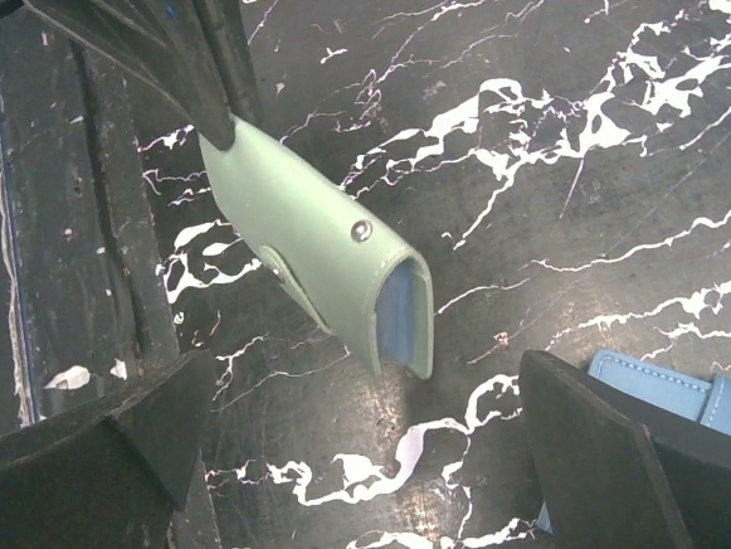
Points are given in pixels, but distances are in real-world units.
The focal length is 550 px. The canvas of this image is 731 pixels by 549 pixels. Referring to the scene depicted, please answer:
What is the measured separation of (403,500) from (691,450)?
0.625 ft

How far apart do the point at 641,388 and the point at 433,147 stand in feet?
0.487

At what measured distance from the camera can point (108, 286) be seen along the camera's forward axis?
32.2 cm

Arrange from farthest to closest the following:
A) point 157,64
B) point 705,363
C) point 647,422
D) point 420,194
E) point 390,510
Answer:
1. point 420,194
2. point 390,510
3. point 705,363
4. point 157,64
5. point 647,422

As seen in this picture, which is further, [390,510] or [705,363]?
[390,510]

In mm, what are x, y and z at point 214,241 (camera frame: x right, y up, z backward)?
(-84, 18, -304)

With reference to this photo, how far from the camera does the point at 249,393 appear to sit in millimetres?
277

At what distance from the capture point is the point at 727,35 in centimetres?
25.0

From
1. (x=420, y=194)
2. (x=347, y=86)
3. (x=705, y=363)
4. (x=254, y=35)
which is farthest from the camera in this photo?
(x=254, y=35)

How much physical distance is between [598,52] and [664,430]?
235mm

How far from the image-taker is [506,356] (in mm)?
246

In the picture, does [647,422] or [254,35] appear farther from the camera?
[254,35]

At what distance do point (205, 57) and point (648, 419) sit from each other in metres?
0.160

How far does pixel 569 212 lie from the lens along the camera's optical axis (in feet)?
0.829

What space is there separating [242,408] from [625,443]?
222 millimetres

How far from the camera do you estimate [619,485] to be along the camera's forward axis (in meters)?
0.088

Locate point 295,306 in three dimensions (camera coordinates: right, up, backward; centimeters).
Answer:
(-3.6, -1.7, -28.1)

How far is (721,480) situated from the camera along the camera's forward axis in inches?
2.45

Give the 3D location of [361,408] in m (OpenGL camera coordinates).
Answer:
(-0.002, -0.064, -0.259)

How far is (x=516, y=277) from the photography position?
25.3 cm

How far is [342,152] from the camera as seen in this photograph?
0.293 m

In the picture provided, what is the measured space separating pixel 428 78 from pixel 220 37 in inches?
5.54
